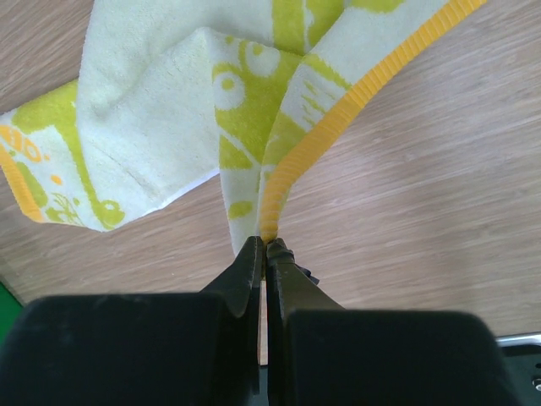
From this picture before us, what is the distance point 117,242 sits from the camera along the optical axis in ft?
1.152

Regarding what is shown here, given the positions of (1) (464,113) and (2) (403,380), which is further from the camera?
(1) (464,113)

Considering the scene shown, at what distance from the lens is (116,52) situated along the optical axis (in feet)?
0.788

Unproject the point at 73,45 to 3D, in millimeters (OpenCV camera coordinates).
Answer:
(-159, -127, 263)

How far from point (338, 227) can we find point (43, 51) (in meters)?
0.287

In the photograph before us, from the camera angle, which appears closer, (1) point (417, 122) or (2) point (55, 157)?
(1) point (417, 122)

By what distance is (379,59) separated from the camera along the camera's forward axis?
186 millimetres

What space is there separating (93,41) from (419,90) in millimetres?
234

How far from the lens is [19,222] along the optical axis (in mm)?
373

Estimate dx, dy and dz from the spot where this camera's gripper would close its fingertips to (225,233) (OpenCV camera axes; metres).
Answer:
(-0.041, 0.011, 0.163)

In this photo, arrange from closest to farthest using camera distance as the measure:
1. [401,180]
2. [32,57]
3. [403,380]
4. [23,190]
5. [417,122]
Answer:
1. [403,380]
2. [417,122]
3. [401,180]
4. [32,57]
5. [23,190]

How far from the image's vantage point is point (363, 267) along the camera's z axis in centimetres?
29.5

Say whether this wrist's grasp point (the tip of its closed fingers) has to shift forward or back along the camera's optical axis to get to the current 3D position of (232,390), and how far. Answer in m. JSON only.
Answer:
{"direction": "back", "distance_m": 0.089}

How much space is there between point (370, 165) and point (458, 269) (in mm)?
119

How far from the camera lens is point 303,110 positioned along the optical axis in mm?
190

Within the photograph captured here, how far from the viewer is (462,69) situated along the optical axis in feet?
0.691

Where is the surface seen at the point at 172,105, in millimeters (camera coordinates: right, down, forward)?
(-74, -73, 247)

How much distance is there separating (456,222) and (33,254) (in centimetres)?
45.3

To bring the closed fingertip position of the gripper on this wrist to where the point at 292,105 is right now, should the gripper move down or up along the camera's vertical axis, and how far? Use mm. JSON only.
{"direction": "up", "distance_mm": 74}

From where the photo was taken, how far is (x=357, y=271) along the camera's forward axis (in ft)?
0.978

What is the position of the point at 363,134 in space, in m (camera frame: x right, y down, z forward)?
(0.067, -0.050, 0.243)

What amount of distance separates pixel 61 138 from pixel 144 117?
0.091m

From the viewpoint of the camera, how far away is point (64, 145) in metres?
0.288

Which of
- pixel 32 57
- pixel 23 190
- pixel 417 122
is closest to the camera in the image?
pixel 417 122

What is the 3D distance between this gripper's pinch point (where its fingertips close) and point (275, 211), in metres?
0.015

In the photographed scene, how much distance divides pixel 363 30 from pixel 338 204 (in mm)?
133

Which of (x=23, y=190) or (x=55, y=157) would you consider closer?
(x=55, y=157)
